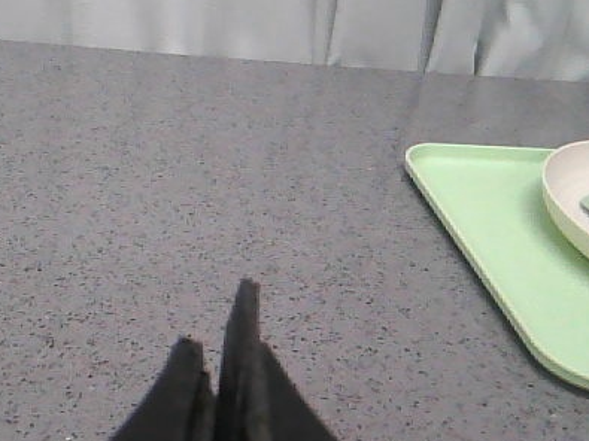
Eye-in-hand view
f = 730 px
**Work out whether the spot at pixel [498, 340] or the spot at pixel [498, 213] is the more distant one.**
It's the spot at pixel [498, 213].

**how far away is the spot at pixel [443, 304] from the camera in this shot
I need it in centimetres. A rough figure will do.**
It's roughly 43 cm from the lens.

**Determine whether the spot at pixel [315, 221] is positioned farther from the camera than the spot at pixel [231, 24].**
nope

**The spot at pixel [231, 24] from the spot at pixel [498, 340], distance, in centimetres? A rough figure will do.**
I'd say 45 cm.

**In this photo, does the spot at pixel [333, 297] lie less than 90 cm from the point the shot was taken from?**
yep

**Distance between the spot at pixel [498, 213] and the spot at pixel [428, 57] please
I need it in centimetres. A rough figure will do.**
Close to 31 cm.

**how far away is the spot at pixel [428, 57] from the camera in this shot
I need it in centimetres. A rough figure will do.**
79 cm from the camera.

